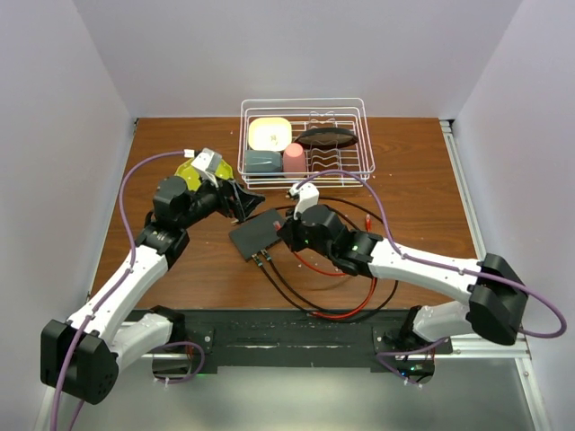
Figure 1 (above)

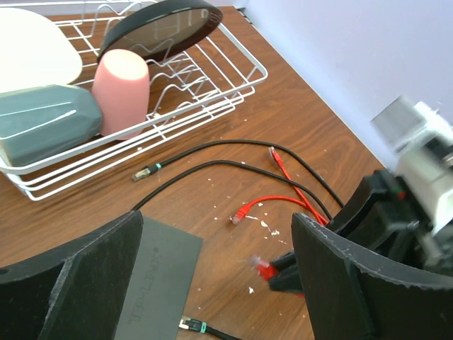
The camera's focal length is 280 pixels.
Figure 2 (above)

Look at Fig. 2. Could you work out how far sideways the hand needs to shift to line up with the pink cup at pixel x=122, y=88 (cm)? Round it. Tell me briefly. Looks like 12 centimetres left.
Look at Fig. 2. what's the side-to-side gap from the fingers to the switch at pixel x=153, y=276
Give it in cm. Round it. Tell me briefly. Something like 8 centimetres left.
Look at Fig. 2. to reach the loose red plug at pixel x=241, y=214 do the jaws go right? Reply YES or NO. YES.
